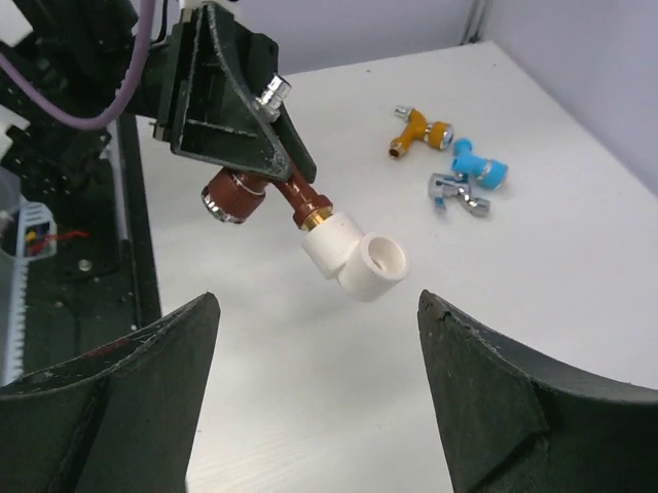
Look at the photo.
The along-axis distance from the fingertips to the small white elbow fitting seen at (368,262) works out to 6 cm.
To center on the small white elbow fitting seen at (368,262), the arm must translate right.
